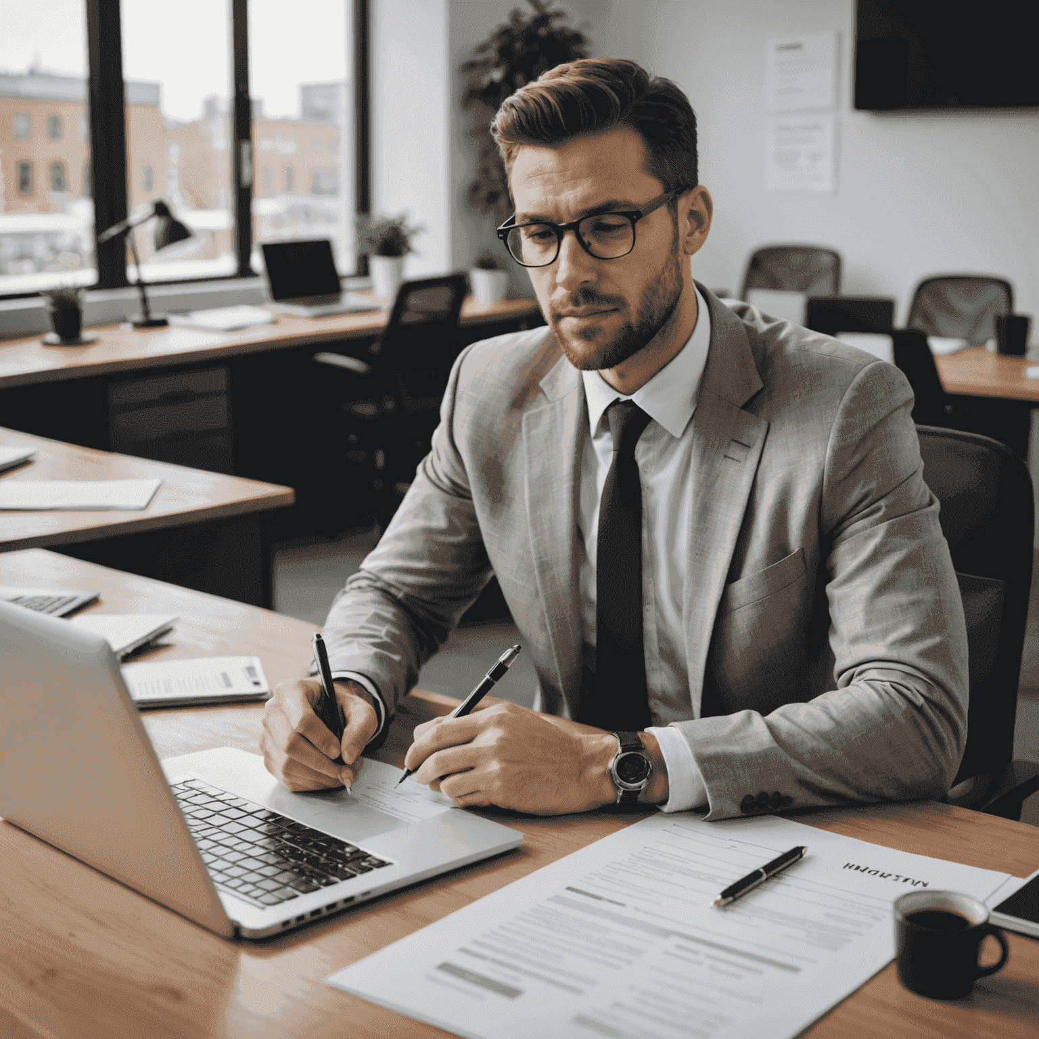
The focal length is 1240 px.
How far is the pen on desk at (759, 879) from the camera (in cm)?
97.8
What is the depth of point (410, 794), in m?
1.163
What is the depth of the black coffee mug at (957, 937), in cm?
84.1
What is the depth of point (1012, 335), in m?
4.066
